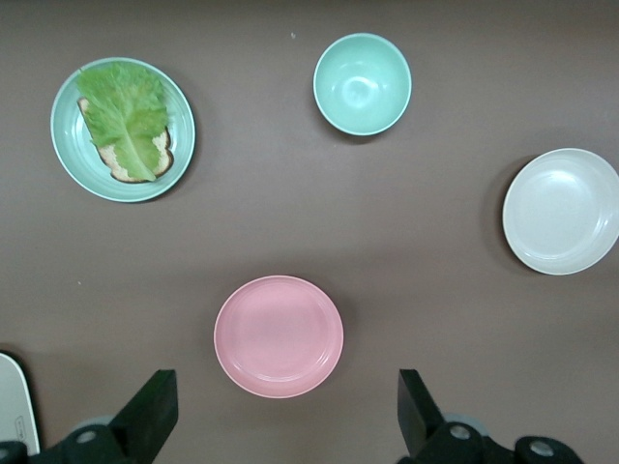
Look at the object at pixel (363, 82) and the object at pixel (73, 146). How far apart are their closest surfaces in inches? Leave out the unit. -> 7
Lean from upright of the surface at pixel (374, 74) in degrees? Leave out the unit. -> 70
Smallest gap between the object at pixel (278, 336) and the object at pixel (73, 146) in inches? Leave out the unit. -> 7
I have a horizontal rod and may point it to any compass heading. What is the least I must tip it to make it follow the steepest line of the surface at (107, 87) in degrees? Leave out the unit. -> 7
